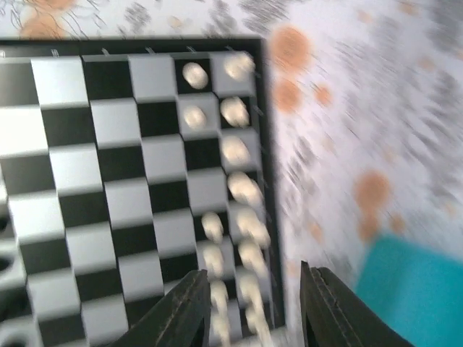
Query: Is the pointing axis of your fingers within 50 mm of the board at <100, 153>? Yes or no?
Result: No.
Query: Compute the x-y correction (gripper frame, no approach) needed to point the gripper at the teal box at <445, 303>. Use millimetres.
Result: 236 mm to the right; 246 mm down.
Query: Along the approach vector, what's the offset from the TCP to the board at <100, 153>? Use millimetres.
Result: 146 mm.
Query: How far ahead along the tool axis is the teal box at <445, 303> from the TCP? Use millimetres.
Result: 223 mm.
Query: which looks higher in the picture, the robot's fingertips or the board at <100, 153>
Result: The board at <100, 153>.
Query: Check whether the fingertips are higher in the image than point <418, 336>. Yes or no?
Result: Yes.
